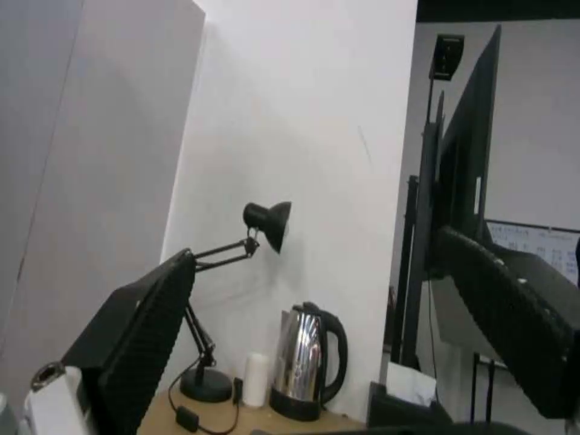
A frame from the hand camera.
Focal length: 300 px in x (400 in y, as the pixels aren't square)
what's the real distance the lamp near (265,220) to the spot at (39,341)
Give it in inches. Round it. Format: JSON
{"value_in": 29}
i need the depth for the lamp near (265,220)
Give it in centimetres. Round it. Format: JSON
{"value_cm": 84}
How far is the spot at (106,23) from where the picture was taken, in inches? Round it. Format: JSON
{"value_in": 37}
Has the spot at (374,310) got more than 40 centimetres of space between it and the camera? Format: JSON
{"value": true}
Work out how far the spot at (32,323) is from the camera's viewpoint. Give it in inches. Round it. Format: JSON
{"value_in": 33}
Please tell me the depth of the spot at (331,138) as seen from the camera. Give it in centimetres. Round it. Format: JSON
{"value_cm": 103}
